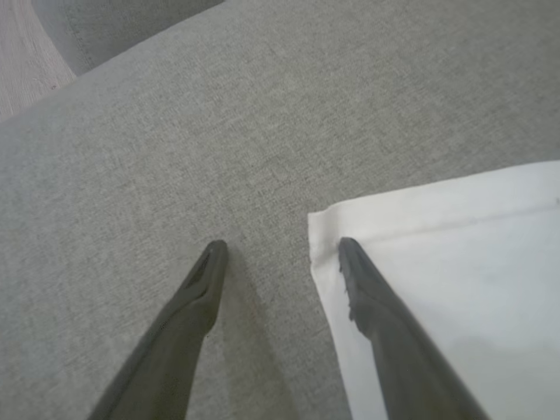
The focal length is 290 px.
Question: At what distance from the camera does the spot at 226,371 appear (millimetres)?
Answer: Around 99 millimetres

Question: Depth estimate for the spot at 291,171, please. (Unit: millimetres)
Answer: Around 114 millimetres

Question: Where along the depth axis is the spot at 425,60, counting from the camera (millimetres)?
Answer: Around 122 millimetres

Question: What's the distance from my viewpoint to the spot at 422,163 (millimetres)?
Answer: Around 110 millimetres

